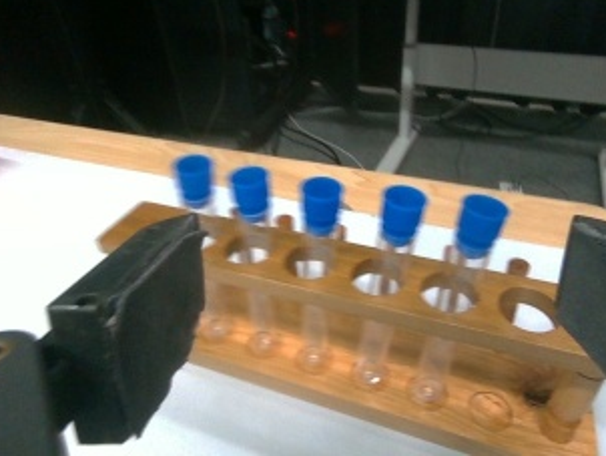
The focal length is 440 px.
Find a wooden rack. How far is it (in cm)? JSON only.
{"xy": [394, 322], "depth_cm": 17.1}
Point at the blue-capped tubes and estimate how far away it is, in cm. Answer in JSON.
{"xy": [324, 203], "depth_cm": 16.1}
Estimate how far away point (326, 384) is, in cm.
22.1
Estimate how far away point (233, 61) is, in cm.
151.5
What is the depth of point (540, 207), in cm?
39.2
